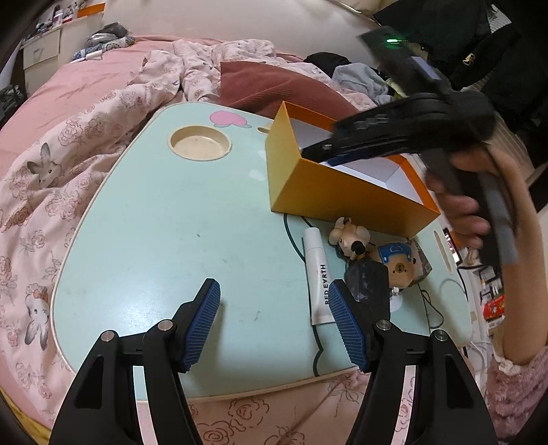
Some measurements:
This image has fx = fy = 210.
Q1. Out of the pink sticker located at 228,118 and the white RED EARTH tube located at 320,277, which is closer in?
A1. The white RED EARTH tube.

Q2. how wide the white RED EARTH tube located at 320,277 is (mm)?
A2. Approximately 19 millimeters.

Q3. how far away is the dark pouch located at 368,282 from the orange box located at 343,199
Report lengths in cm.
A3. Approximately 8.1 centimeters.

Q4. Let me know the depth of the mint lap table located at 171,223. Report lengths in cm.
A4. Approximately 15.5 centimeters.

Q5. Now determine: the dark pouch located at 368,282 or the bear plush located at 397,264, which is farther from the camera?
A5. The bear plush.

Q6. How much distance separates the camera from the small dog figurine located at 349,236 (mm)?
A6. Approximately 184 millimeters.

